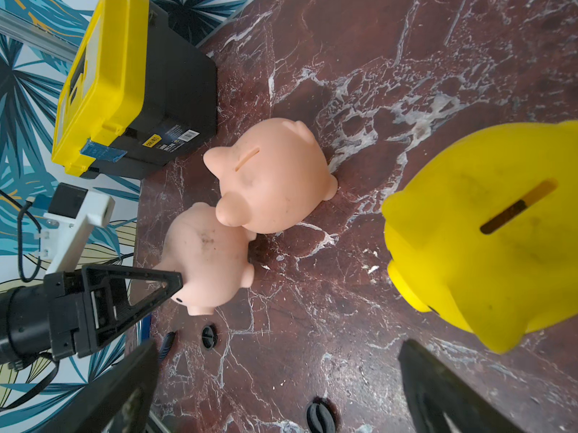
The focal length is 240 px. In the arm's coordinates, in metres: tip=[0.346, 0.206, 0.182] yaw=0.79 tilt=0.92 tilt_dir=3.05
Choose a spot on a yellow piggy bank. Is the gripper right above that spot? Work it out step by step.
Yellow piggy bank: pixel (508, 226)
Going straight down, the gripper lands at: (397, 304)
Offset right in the picture ≈ 0.075 m
Offset up in the picture ≈ 0.048 m
Picture right, in the arm's axes = (cos(yaw), sin(yaw)) = (cos(0.79), sin(0.79)) = (0.704, 0.710)
Picture up, in the arm's axes = (-sin(yaw), cos(yaw)) = (-0.710, 0.704)
Move = offset right * picture right + offset up * picture up = 0.075 * (0.704, 0.710) + 0.048 * (-0.710, 0.704) = (0.019, 0.087) m
New position = tip + move = (0.346, 0.206) + (0.019, 0.087) = (0.365, 0.293) m
Distance to move = sqrt(0.019^2 + 0.087^2) = 0.089 m
Lined up (within 0.02 m)? 0.089 >= 0.02, so no
